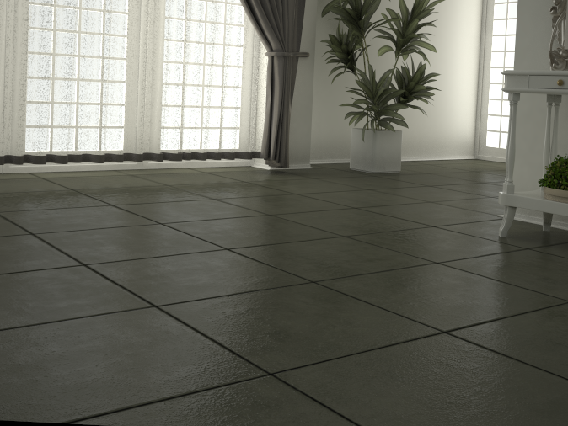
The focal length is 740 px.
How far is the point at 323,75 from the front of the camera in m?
6.63

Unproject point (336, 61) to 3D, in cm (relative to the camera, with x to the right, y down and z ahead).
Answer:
(44, -128, 620)

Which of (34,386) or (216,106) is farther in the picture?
(216,106)

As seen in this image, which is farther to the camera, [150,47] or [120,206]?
[150,47]

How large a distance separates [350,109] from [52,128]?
112 inches

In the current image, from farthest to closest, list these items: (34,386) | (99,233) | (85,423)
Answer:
(99,233), (34,386), (85,423)

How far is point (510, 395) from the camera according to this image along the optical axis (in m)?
1.70

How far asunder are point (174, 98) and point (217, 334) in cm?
363

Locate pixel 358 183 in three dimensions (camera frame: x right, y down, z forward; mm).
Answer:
(540, -209, 5383)

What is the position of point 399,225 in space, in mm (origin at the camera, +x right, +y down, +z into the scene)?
(588, 63, 3776)

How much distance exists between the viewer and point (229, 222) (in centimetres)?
368

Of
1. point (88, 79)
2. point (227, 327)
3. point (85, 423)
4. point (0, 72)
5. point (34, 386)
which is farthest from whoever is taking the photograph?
point (88, 79)

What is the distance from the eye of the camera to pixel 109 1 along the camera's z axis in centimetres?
501

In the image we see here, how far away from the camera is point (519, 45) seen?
3.98m

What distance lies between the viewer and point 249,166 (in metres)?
6.27

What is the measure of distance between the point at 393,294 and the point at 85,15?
3402 mm

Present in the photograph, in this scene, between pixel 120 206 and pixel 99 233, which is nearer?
pixel 99 233

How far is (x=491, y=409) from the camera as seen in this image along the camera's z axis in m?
1.62

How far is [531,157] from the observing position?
3.98 m

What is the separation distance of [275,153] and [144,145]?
0.97 metres

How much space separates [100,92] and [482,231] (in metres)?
2.79

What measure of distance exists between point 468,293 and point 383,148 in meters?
3.69

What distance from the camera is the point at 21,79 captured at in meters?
4.80
